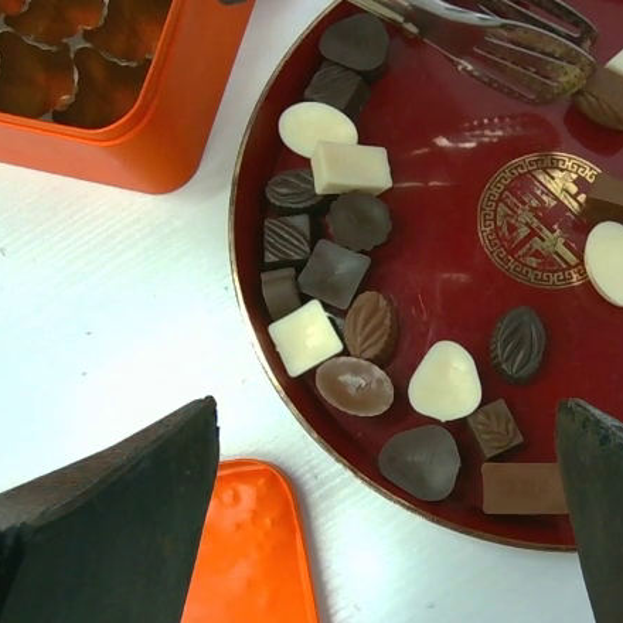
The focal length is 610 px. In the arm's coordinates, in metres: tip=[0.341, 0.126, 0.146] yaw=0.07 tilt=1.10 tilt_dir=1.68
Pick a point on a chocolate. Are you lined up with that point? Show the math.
Chocolate: pixel (421, 456)
Going straight down, the gripper lands at: (404, 438)
Error right in the picture ≈ 0.007 m
Error up in the picture ≈ -0.008 m
Picture right, in the arm's axes = (cos(yaw), sin(yaw)) = (cos(0.07), sin(0.07)) = (0.998, 0.070)
Picture up, in the arm's axes = (-sin(yaw), cos(yaw)) = (-0.070, 0.998)
Move = error right × picture right + error up × picture up = 0.007 × (0.998, 0.070) + (-0.008) × (-0.070, 0.998) = (0.008, -0.007) m
Goal = tip + move = (0.341, 0.126) + (0.008, -0.007) = (0.349, 0.119) m
Distance to move = √(0.008² + (-0.007)²) = 0.011 m
Lined up (within 0.02 m)? 0.011 < 0.02, so yes
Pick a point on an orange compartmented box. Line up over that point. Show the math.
Orange compartmented box: pixel (65, 88)
Going straight down, the gripper lands at: (404, 438)
Error right in the picture ≈ -0.175 m
Error up in the picture ≈ 0.179 m
Picture right, in the arm's axes = (cos(yaw), sin(yaw)) = (cos(0.07), sin(0.07)) = (0.998, 0.070)
Picture up, in the arm's axes = (-sin(yaw), cos(yaw)) = (-0.070, 0.998)
Move = error right × picture right + error up × picture up = -0.175 × (0.998, 0.070) + 0.179 × (-0.070, 0.998) = (-0.187, 0.166) m
Goal = tip + move = (0.341, 0.126) + (-0.187, 0.166) = (0.154, 0.292) m
Distance to move = √((-0.187)² + 0.166²) = 0.250 m
Lined up before the move (within 0.02 m)? 0.250 ≥ 0.02, so no
